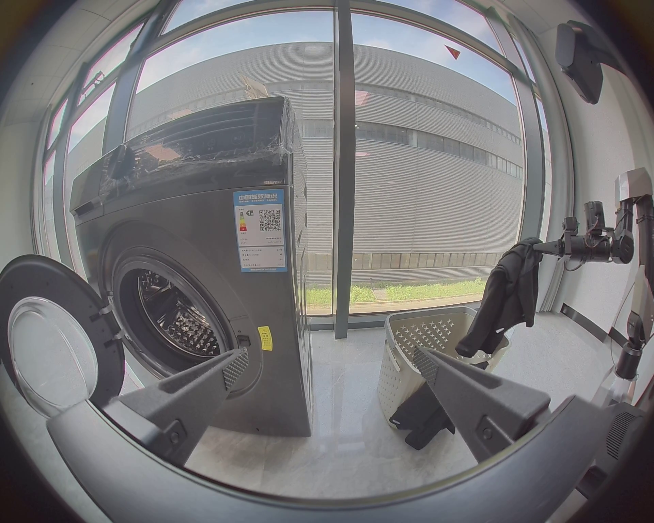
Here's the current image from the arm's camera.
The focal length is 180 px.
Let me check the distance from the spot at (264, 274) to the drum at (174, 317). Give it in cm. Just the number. 47.2
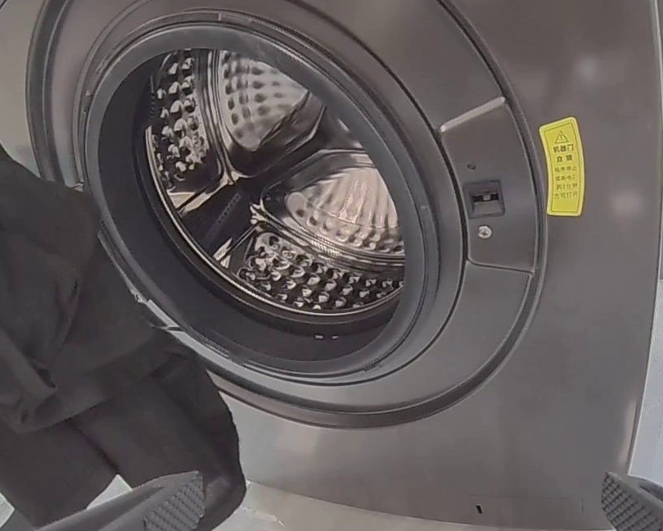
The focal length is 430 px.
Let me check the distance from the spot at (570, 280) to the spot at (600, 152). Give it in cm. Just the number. 8.4
